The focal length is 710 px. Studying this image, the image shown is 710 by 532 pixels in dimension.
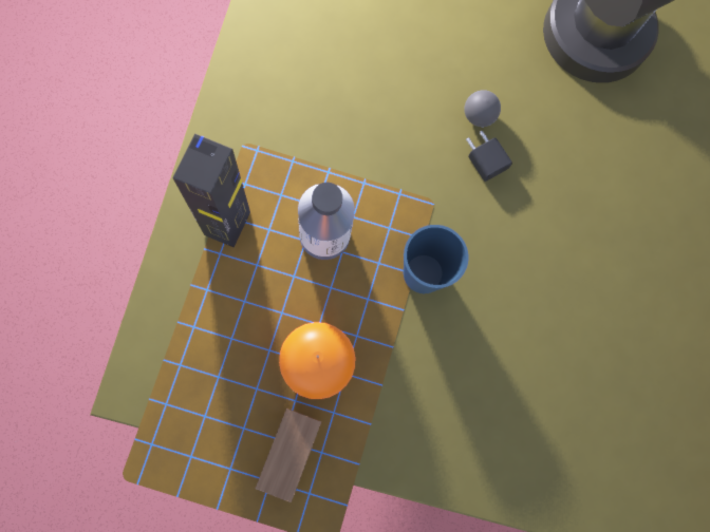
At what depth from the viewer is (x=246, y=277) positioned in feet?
2.621

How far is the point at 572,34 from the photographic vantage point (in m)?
0.855

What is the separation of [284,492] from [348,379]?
130mm

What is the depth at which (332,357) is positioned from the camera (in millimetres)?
712

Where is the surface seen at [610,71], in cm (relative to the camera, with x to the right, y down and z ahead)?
(30.6, -23.4, 85.1)

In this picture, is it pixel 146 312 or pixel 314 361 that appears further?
pixel 146 312

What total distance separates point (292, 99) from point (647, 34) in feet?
1.440

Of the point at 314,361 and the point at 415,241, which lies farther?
the point at 415,241

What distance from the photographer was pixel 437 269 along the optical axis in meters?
0.810

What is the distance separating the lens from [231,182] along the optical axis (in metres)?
0.676

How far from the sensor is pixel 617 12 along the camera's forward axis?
0.751m

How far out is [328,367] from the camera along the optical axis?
0.710 metres

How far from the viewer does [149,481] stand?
743 millimetres

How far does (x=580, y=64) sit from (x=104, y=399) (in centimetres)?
67.2

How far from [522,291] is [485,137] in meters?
0.188

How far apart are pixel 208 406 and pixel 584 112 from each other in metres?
0.569

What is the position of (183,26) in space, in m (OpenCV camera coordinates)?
(-0.430, -0.599, 1.766)

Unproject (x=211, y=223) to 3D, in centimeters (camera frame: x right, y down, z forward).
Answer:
(-14.8, -4.4, 73.1)

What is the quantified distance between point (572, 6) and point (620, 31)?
7.8cm

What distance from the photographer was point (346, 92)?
0.859m
